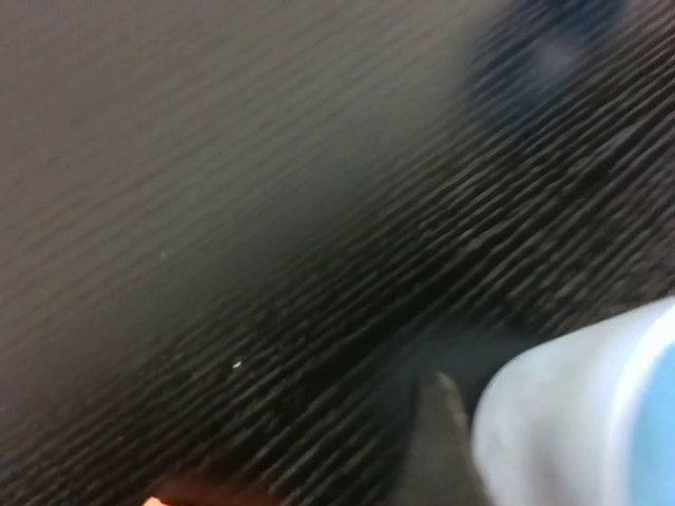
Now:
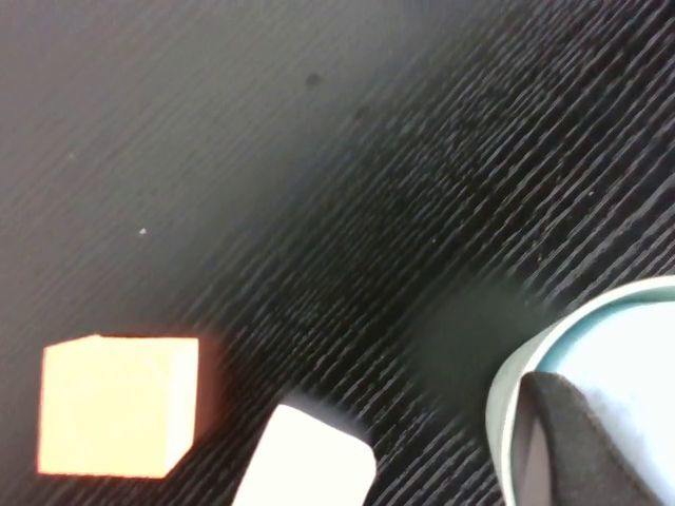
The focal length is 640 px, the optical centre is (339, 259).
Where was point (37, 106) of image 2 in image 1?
[145, 168]
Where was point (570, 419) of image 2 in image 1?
on the gripper
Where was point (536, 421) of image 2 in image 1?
on the gripper
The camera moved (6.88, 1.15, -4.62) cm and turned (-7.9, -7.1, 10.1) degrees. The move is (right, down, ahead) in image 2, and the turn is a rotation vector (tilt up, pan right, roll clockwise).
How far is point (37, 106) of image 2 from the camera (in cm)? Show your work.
Same point in image 1: (145, 168)
Lens distortion: small
Corrected for the turn = (145, 168) rotated by (7.9, 7.1, -10.1) degrees = (204, 109)
Parallax in x = 204 − 37 = 167 px
Pixels from centre = 204 − 339 = -135 px
Depth = (focal length × move right − pixels from centre × move ahead) ÷ parallax = (640 × 6.88 − (-135) × (-4.62)) ÷ 167 = (4403.2 − 623.7) ÷ 167 = 3779.5 ÷ 167 = 22.6 cm
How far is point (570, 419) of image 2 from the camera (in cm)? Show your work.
Same point in image 1: it moves with the camera, so can't triangulate
Depth ≈ 9.4 cm
